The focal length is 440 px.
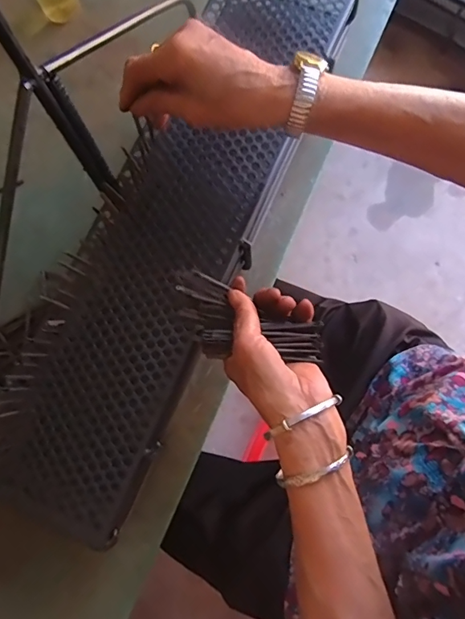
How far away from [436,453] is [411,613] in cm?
13.1

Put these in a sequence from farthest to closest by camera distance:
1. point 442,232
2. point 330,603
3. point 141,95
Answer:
point 442,232
point 141,95
point 330,603

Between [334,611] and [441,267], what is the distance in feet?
3.44

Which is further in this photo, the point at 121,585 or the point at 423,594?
the point at 121,585

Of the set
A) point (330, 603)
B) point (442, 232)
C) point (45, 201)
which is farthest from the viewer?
point (442, 232)

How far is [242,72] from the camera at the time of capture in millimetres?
328

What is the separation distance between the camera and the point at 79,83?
1.866ft

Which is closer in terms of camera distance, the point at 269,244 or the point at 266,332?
the point at 266,332

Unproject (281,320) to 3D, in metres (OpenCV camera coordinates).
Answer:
(0.044, 0.010, 0.390)

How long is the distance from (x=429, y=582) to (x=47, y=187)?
0.54 metres

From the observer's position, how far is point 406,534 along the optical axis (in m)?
0.36

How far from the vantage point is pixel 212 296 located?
1.297ft

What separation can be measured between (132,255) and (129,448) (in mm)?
180

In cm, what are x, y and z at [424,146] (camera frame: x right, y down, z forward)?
(15.5, -13.1, 35.6)

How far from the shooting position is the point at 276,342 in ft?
1.21

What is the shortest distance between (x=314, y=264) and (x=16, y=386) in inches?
35.66

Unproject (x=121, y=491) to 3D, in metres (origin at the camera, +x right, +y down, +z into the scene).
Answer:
(-0.097, 0.158, 0.376)

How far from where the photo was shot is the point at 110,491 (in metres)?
0.37

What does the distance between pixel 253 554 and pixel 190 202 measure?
39.2 centimetres

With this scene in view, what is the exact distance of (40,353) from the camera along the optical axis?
0.40m

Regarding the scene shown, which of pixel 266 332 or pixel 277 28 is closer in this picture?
pixel 266 332

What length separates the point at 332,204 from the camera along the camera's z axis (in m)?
1.18

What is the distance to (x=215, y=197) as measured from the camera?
42.7 centimetres
